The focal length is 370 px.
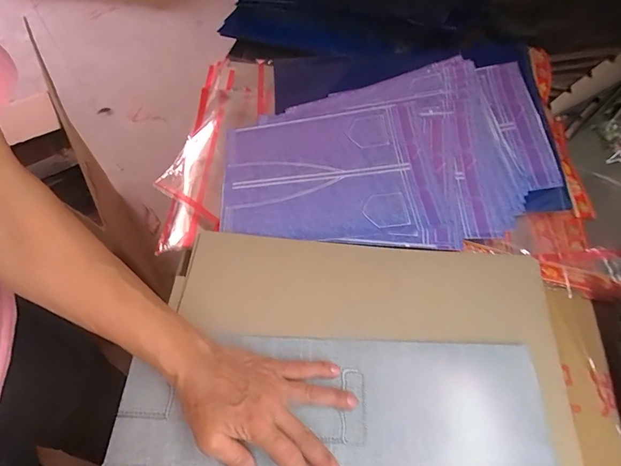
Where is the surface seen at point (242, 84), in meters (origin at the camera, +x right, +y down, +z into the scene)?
(-0.115, -0.251, 0.633)

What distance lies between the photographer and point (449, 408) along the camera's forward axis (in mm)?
339

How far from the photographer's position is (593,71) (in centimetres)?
54.9

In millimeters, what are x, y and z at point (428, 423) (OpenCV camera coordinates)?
(105, 171, 334)

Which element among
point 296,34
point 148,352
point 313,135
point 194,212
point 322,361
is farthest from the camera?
point 296,34

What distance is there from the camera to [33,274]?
0.282 metres

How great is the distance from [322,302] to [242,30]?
1.734ft

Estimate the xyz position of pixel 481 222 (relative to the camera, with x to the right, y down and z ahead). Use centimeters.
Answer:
(20.7, -1.3, 45.2)

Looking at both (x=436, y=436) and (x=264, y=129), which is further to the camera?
(x=264, y=129)

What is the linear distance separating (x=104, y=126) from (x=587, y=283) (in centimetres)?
190.1

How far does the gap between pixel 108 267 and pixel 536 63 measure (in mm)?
648

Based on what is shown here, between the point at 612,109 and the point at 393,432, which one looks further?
the point at 612,109

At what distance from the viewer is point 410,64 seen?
0.588 m

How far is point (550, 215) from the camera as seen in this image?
48.2cm

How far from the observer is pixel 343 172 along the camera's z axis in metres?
0.511

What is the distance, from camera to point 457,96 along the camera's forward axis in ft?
1.815

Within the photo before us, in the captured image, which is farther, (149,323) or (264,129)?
(264,129)

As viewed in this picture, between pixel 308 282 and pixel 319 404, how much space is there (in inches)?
15.98

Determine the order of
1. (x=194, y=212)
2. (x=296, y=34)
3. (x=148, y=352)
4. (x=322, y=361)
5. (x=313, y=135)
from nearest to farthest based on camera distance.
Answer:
(x=148, y=352), (x=322, y=361), (x=194, y=212), (x=313, y=135), (x=296, y=34)

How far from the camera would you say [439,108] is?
1.810 ft

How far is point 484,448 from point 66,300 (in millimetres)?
366

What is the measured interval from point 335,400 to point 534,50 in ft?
1.967

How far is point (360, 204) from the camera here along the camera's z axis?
0.485m
